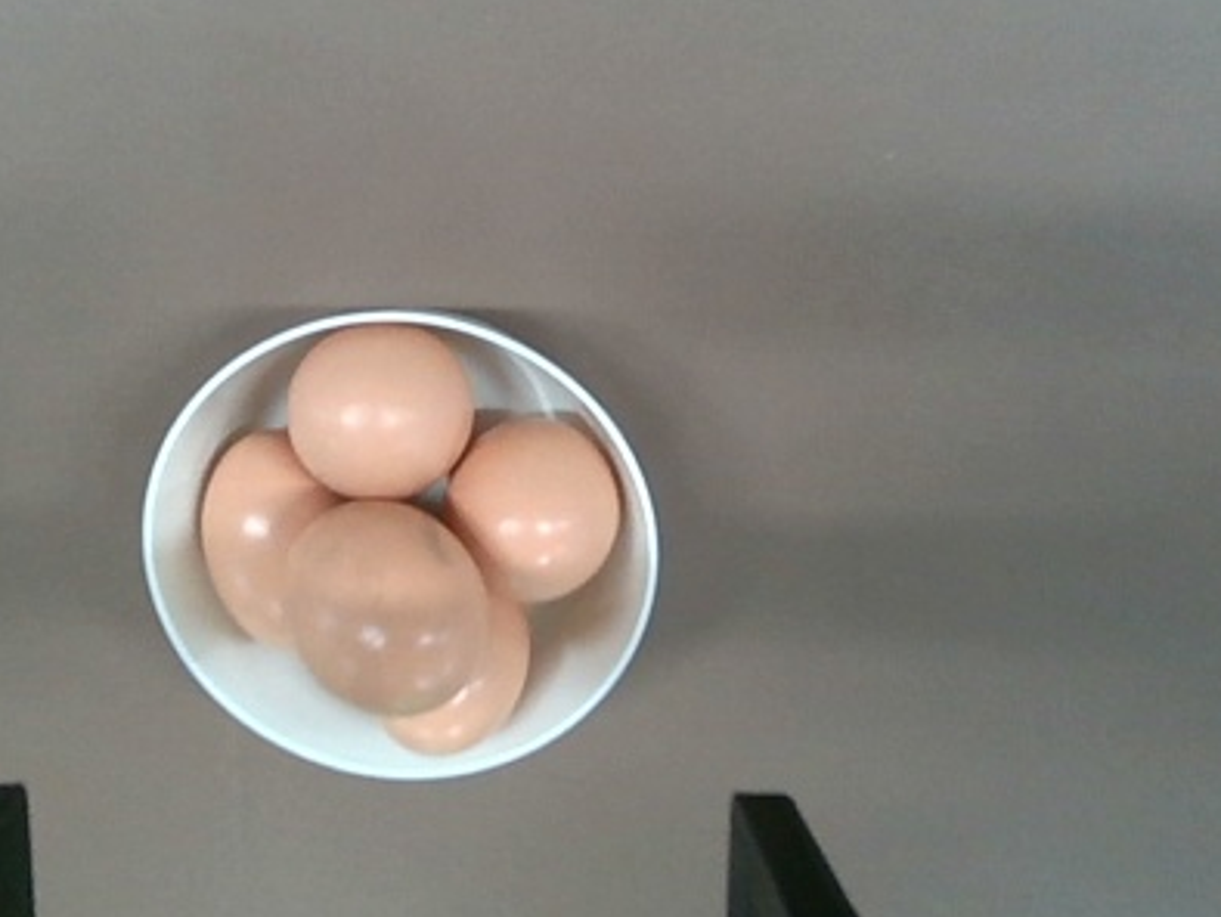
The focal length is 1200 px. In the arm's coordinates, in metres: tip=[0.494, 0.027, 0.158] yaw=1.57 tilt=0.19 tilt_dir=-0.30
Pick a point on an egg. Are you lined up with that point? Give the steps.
Egg: at (382, 410)
Spot straight below the gripper: (438, 532)
Offset right in the picture ≈ -0.012 m
Offset up in the picture ≈ 0.023 m
Picture right, in the arm's axes = (cos(yaw), sin(yaw)) = (cos(1.57), sin(1.57)) = (0.001, 1.000)
Picture up, in the arm's axes = (-sin(yaw), cos(yaw)) = (-1.000, 0.001)
Move = offset right * picture right + offset up * picture up = -0.012 * (0.001, 1.000) + 0.023 * (-1.000, 0.001) = (-0.023, -0.012) m
Target = tip + move = (0.494, 0.027) + (-0.023, -0.012) = (0.471, 0.015) m
Distance to move = sqrt((-0.023)^2 + (-0.012)^2) = 0.026 m
Lined up (within 0.02 m)? 0.026 >= 0.02, so no
